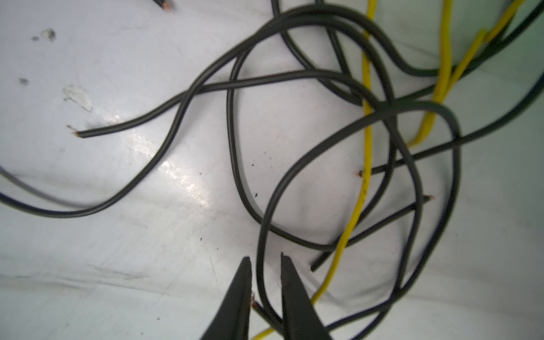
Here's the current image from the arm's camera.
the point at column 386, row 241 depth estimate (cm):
11.2
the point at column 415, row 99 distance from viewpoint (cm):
9.2
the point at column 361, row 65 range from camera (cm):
8.8
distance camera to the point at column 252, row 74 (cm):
8.6
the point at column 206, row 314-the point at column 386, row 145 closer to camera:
point at column 386, row 145
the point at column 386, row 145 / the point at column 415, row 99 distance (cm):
2.4
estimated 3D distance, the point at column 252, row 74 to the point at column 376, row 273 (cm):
13.0
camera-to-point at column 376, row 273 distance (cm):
11.7
